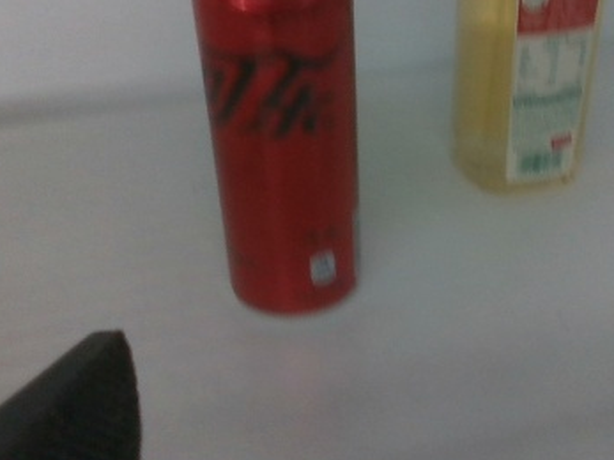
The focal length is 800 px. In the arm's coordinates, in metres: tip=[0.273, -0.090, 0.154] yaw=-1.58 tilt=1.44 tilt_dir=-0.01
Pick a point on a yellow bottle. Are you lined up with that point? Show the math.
Yellow bottle: at (531, 34)
Where the gripper would land if lowered straight down: below the image
Gap right in the image ≈ 0.079 m
Gap up in the image ≈ 0.270 m
Image right, in the arm's axes = (cos(yaw), sin(yaw)) = (cos(-1.58), sin(-1.58)) = (-0.009, -1.000)
Image up, in the arm's axes = (-sin(yaw), cos(yaw)) = (1.000, -0.009)
Move = gap right · image right + gap up · image up = 0.079 · (-0.009, -1.000) + 0.270 · (1.000, -0.009) = (0.269, -0.081) m
Target = tip + move = (0.273, -0.090) + (0.269, -0.081) = (0.542, -0.171) m
Distance to move = √(0.269² + (-0.081)²) = 0.281 m
Lined up (within 0.02 m)? 0.281 ≥ 0.02, so no
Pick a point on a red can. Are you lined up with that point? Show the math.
Red can: at (275, 122)
Where the gripper would land if lowered straight down: below the image
Gap right in the image ≈ -0.033 m
Gap up in the image ≈ 0.168 m
Image right, in the arm's axes = (cos(yaw), sin(yaw)) = (cos(-1.58), sin(-1.58)) = (-0.009, -1.000)
Image up, in the arm's axes = (-sin(yaw), cos(yaw)) = (1.000, -0.009)
Move = gap right · image right + gap up · image up = -0.033 · (-0.009, -1.000) + 0.168 · (1.000, -0.009) = (0.168, 0.031) m
Target = tip + move = (0.273, -0.090) + (0.168, 0.031) = (0.441, -0.059) m
Distance to move = √(0.168² + 0.031²) = 0.171 m
Lined up (within 0.02 m)? 0.171 ≥ 0.02, so no
